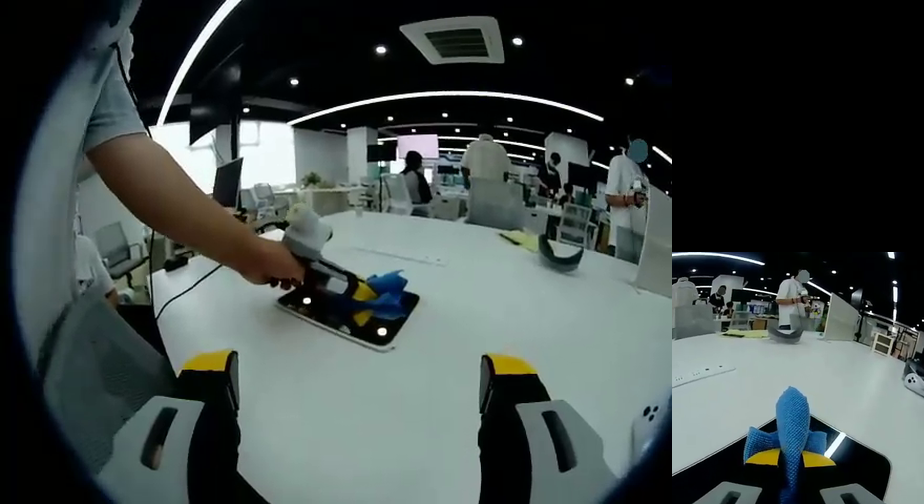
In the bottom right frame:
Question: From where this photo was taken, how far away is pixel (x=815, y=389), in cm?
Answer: 26.7 cm

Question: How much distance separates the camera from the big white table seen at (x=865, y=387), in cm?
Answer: 33.0 cm

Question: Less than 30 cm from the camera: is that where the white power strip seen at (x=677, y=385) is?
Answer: Yes

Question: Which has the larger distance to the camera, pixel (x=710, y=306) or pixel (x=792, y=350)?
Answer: Pixel (x=710, y=306)

